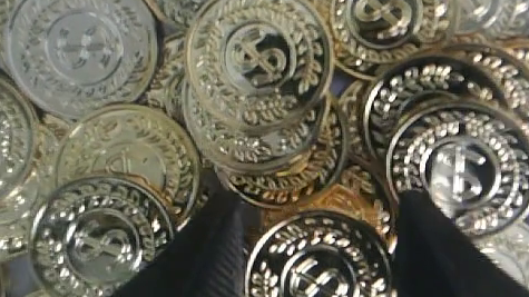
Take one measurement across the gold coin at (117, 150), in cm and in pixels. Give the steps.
Actual size ≈ 3.2 cm
Endpoints: (69, 134), (199, 177)
Apparent size = √((199 - 69)² + (177 - 134)²) = 137 px
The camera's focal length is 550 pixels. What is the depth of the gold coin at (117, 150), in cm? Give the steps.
Distance from the camera = focal length × actual size / apparent size = 550 × 3.2 / 137 = 12.8 cm
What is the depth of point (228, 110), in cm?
13.0
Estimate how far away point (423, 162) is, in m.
0.128
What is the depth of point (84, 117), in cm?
13.0
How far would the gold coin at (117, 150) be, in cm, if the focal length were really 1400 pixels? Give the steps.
Distance from the camera = focal length × actual size / apparent size = 1400 × 3.2 / 137 = 32.7 cm
